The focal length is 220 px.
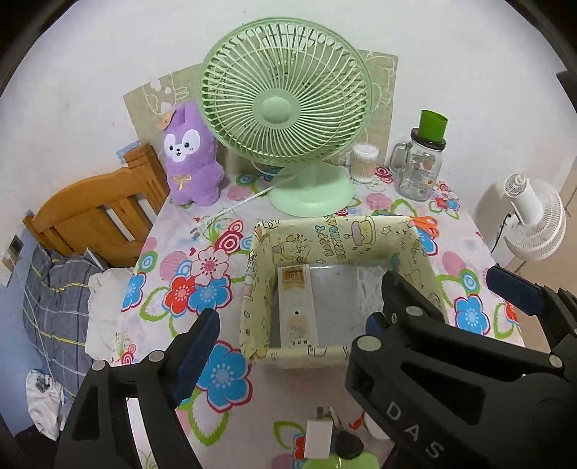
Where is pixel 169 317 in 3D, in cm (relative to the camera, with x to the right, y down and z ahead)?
(-18.7, 10.0, 29.3)

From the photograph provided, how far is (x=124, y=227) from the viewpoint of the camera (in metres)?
0.608

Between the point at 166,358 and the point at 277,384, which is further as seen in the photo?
the point at 277,384

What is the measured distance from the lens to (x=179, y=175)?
38.1 centimetres

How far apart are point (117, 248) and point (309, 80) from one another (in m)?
0.851

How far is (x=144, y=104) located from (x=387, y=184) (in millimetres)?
577

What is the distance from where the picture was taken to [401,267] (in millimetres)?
262

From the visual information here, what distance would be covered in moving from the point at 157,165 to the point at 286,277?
1.418ft

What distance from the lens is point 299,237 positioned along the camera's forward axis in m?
0.271

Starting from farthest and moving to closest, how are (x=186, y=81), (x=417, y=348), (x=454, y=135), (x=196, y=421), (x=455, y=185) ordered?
1. (x=455, y=185)
2. (x=454, y=135)
3. (x=186, y=81)
4. (x=196, y=421)
5. (x=417, y=348)

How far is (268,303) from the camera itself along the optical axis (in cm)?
25.3

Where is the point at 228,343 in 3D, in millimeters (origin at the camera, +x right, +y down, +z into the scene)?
(-82, 120, 268)

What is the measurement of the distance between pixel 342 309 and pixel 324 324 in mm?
32

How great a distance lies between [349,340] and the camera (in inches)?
9.95

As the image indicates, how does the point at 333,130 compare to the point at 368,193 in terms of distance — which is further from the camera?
the point at 368,193

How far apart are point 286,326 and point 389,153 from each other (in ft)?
1.521

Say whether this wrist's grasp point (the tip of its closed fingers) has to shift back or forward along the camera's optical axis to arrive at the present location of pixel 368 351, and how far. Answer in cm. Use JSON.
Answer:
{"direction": "back", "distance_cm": 7.4}

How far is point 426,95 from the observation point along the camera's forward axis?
0.332 m

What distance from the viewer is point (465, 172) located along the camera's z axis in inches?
19.10

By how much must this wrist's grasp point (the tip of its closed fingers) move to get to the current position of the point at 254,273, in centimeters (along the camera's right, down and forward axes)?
(-3.7, -1.3, 9.1)

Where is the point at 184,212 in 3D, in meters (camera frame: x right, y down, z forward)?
(-0.232, -0.086, 0.439)

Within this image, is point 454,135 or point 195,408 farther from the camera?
point 454,135

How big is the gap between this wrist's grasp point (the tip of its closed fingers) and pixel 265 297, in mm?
118

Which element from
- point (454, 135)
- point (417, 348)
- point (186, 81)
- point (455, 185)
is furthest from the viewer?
point (455, 185)

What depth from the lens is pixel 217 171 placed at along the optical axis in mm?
409

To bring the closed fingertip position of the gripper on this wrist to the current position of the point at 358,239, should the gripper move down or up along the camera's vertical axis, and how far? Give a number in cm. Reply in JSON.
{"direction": "up", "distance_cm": 5.1}

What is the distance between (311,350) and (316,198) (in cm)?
29.1
